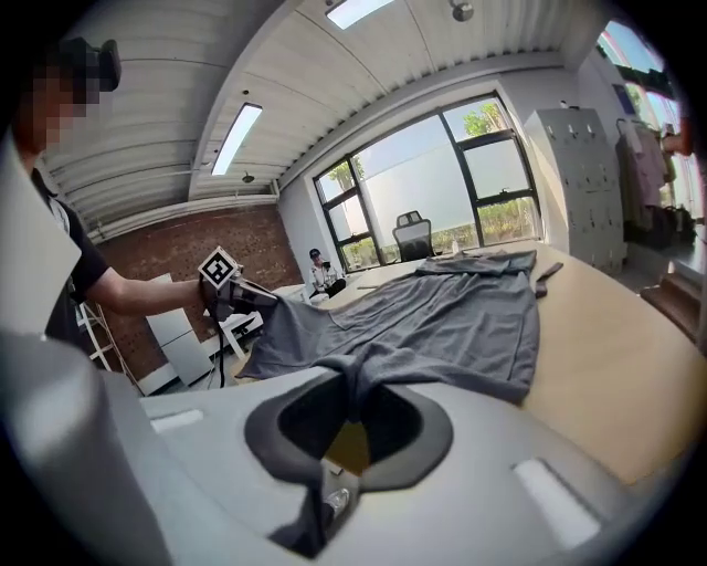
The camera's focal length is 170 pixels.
### Find the real distance, not the image one, between the spot at x=333, y=242 and the spot at x=483, y=253.
9.9 ft

### Which one is closer to the lens, the spot at x=483, y=253 or the spot at x=213, y=182, in this image?
The spot at x=483, y=253

### Assess if the spot at x=273, y=343 is at a larger distance from the camera than the spot at x=265, y=188.
No

### What distance is the spot at x=333, y=242 from the camera at?
11.1 ft

### Determine the distance from the spot at x=340, y=203 to the spot at x=273, y=343.
10.5 ft

### Which is the more faraway one, the spot at x=422, y=196 or the spot at x=340, y=203?
The spot at x=340, y=203

### Could you work out the distance between the spot at x=422, y=196 and the spot at x=265, y=188?
11.0 ft

